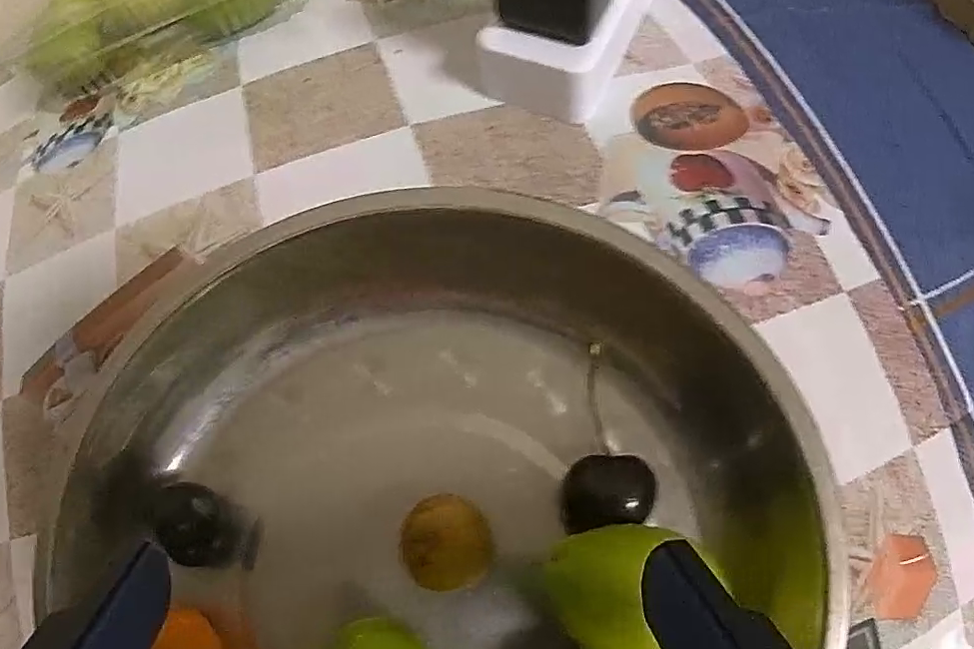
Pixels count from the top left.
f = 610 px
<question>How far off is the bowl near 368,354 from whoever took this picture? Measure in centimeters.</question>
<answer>20.1cm</answer>
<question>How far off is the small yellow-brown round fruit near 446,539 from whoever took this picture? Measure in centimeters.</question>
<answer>15.6cm</answer>
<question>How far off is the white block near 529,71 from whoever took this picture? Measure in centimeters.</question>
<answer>21.0cm</answer>
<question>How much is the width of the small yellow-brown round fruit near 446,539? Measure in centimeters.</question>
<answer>2.5cm</answer>
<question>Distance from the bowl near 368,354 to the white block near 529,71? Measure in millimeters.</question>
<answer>125mm</answer>
